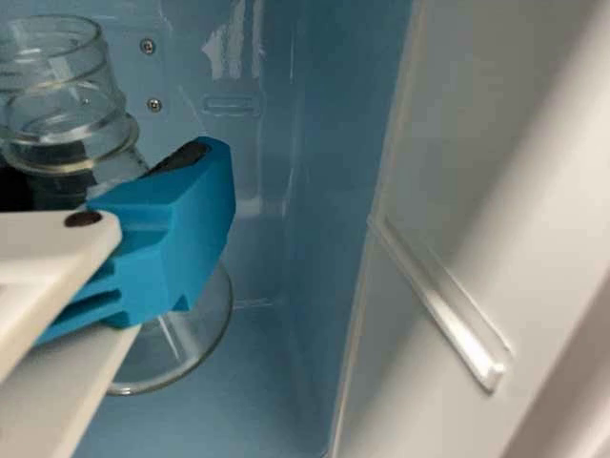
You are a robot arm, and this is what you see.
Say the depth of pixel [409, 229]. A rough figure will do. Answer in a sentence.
Pixel [409, 229] sits 12cm from the camera.
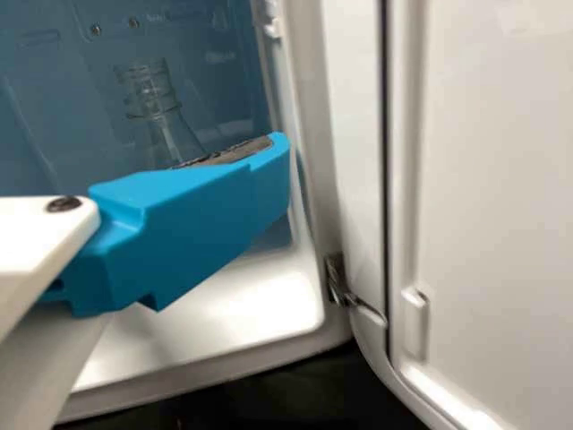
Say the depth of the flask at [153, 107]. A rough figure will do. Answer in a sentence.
The flask at [153, 107] sits 36cm from the camera.
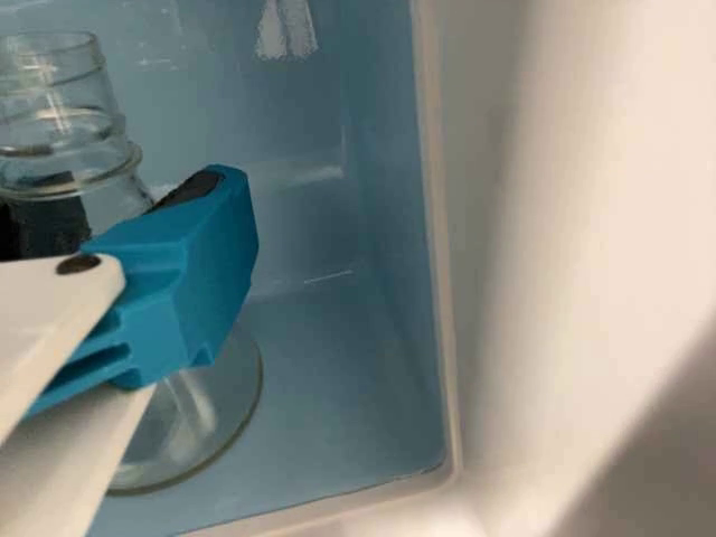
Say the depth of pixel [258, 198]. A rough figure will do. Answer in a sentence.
Pixel [258, 198] sits 21cm from the camera.
